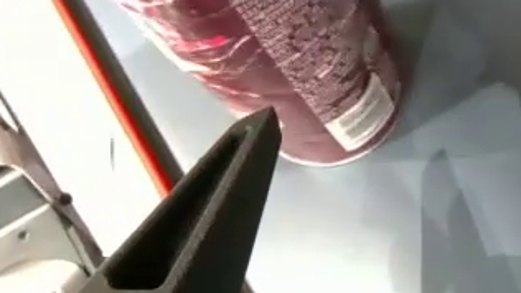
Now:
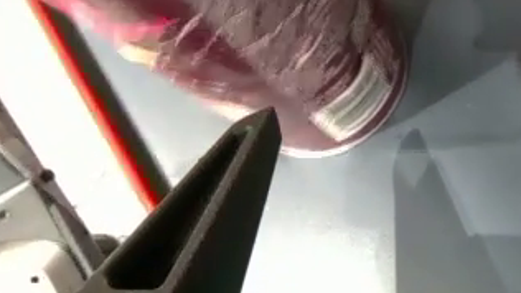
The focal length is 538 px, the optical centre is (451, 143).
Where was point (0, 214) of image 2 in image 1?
[20, 235]
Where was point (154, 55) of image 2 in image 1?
[205, 70]
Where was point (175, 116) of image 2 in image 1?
[200, 133]
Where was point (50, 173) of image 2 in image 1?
[68, 197]
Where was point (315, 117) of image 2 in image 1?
[330, 127]
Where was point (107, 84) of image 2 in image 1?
[139, 106]
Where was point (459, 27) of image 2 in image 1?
[454, 53]
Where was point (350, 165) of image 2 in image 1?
[358, 174]
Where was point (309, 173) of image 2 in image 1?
[320, 182]
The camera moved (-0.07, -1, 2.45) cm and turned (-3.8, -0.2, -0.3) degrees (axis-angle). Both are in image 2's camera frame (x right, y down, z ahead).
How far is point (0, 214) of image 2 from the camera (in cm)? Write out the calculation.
Same point in image 1: (20, 235)
Lens distortion: too large to triangulate
Estimated depth ≈ 37.5 cm
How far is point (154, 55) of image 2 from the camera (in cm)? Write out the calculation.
Same point in image 1: (205, 70)
Lens distortion: small
With the camera's turn undone = (205, 70) rotated by (3.8, 0.2, 0.3) degrees = (205, 32)
Parallax in x = 205 - 154 = 51 px
Pixels from centre = 205 - 451 = -246 px
Depth = (focal length · move right - pixels from centre · move ahead) / parallax = (538 · (-0.07) - (-246) · 2.45) / 51 = (-37.66 - (-602.7)) / 51 = 565.04 / 51 = 11.1 cm
